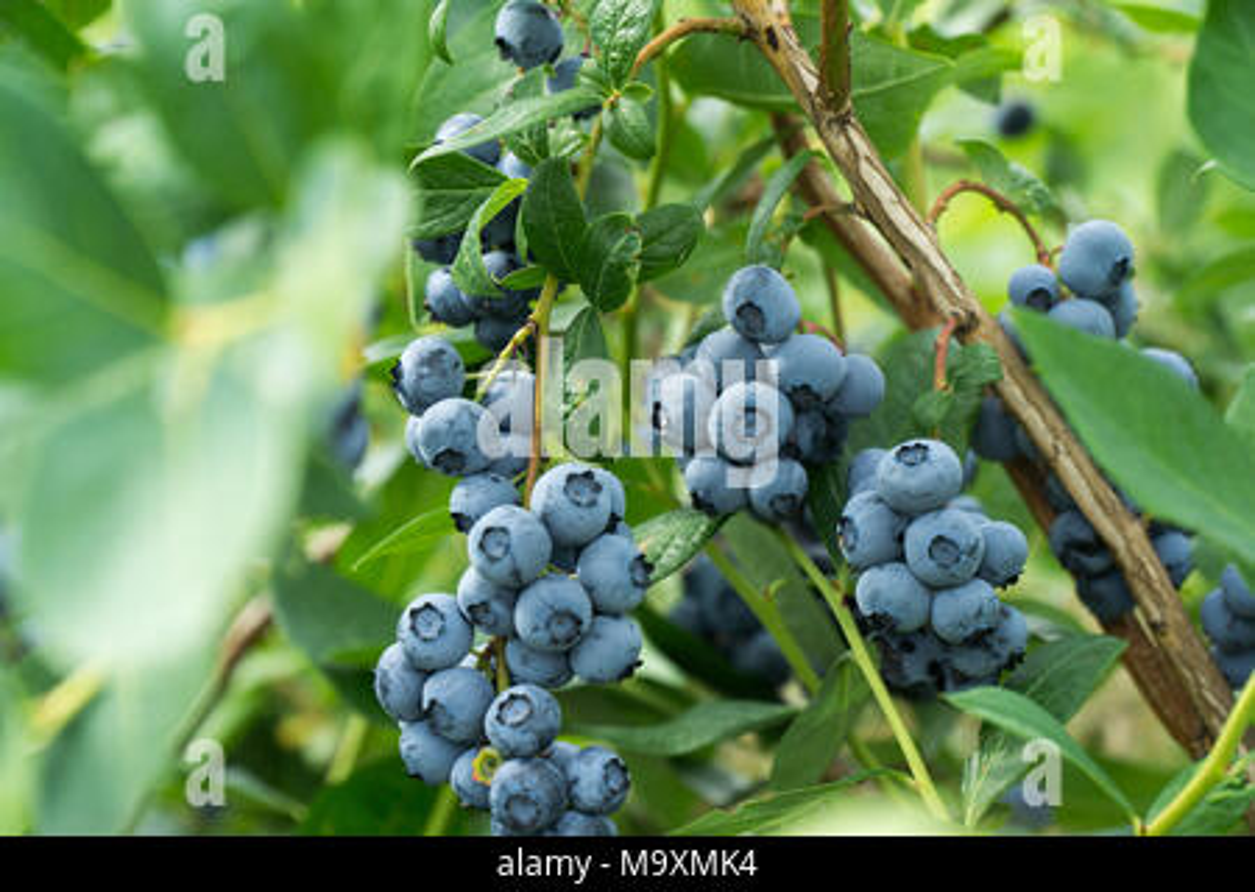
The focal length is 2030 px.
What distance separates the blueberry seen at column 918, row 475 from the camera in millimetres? 377 millimeters
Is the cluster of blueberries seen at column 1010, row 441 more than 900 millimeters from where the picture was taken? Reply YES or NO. NO
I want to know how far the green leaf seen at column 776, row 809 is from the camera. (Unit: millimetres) 378 millimeters
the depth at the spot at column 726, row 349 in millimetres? 399 millimeters
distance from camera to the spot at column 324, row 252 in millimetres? 253 millimeters
